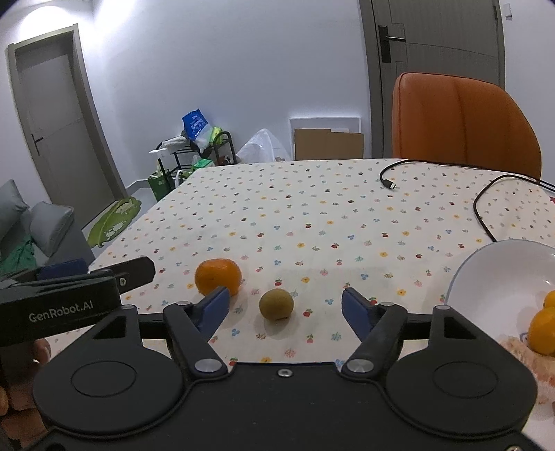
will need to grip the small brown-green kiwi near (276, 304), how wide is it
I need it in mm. 29 millimeters
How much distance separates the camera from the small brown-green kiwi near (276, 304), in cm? 20 centimeters
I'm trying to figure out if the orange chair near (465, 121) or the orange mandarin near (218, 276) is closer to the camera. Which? the orange mandarin
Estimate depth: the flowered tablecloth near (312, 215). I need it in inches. 13 inches
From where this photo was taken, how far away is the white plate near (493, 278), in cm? 17 centimeters
